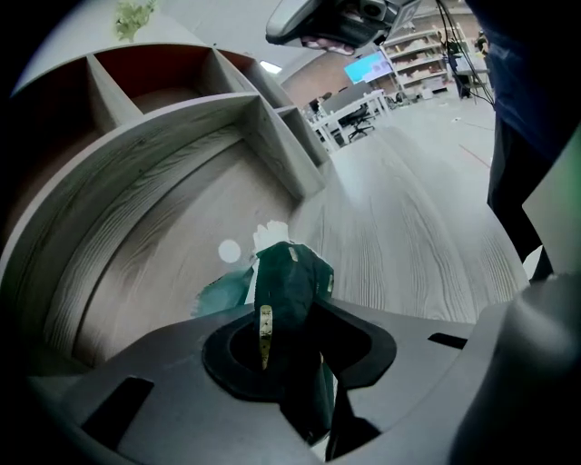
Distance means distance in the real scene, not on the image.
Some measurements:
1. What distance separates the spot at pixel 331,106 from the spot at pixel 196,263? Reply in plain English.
They're about 106.5 in apart.
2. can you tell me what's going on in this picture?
a gripper is holding a dark green, shiny item over a wood-grain surface next to a shelf unit, with an office-like room behind.
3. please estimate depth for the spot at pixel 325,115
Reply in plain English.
That's 73.6 in.
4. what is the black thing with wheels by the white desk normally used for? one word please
sitting
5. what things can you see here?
gripper, green item, wooden shelf unit, desk, chair, screen
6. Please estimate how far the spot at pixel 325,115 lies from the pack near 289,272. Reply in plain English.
The distance is about 106.4 in.
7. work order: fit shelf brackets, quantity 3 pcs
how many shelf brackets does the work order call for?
it calls for 3 pcs.
